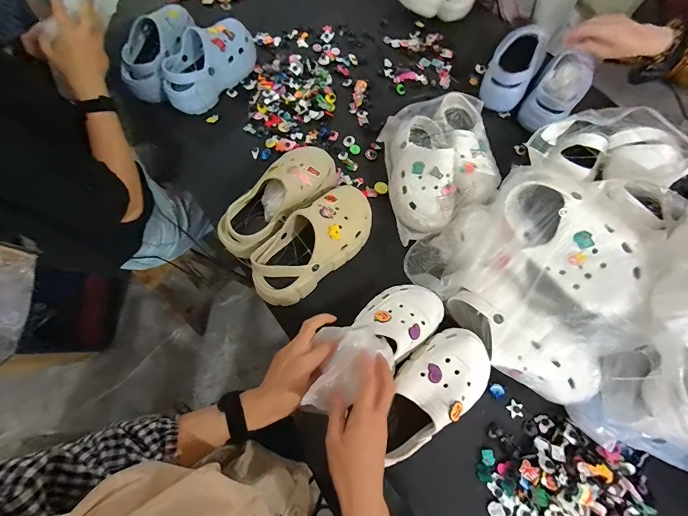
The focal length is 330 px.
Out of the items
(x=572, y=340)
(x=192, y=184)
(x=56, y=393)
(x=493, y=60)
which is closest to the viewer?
(x=572, y=340)

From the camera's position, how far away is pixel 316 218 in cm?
55.9

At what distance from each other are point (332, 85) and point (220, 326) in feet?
3.371

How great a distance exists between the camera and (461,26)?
3.335ft

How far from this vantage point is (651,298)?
424 millimetres

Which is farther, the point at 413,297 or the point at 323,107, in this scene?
the point at 323,107

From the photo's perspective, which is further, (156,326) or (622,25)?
(156,326)

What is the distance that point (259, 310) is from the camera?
137.0 centimetres

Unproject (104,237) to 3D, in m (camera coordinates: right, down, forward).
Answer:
(-0.753, -0.063, 1.023)

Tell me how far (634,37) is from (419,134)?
435 mm

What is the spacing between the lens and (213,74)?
0.695 metres

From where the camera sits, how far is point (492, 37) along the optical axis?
1.037m

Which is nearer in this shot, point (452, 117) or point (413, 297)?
point (413, 297)

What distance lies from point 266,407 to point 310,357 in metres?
0.082

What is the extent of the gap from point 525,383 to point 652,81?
775 mm

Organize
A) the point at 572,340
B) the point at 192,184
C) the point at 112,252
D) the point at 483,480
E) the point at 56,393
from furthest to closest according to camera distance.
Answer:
the point at 56,393 → the point at 112,252 → the point at 192,184 → the point at 483,480 → the point at 572,340

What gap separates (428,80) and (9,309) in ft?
4.315

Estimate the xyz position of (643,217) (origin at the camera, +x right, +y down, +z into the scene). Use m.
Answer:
(0.475, -0.064, 0.515)

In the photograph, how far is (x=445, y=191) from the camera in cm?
61.6

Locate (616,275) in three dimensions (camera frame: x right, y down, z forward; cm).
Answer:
(38.0, 2.5, 45.4)

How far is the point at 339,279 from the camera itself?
28.11 inches

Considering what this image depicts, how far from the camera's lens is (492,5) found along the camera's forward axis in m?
0.980

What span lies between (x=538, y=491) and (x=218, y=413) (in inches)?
19.60
